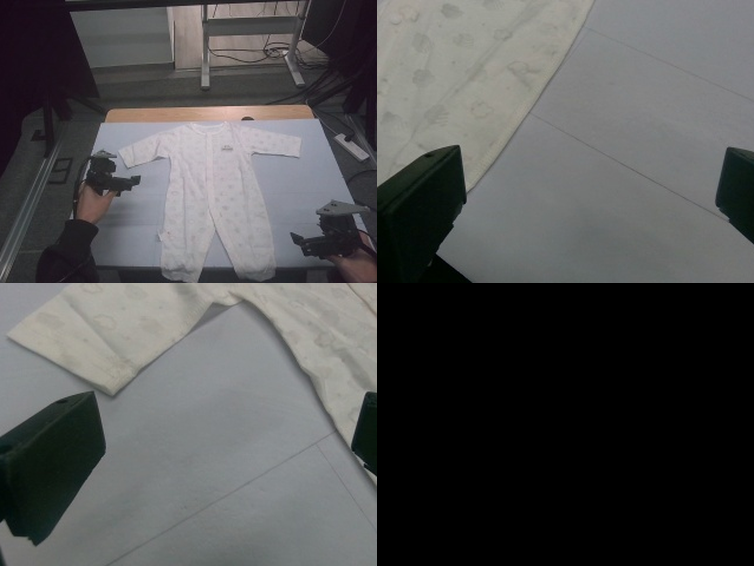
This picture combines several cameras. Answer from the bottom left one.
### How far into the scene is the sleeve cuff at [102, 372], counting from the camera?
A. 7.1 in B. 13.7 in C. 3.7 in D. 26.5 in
A

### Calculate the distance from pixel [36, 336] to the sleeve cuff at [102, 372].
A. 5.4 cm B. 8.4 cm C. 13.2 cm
A

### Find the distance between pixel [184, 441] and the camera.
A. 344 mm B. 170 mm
B

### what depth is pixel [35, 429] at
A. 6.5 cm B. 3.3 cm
A

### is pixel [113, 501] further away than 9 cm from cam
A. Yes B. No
A

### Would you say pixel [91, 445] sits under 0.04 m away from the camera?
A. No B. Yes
A

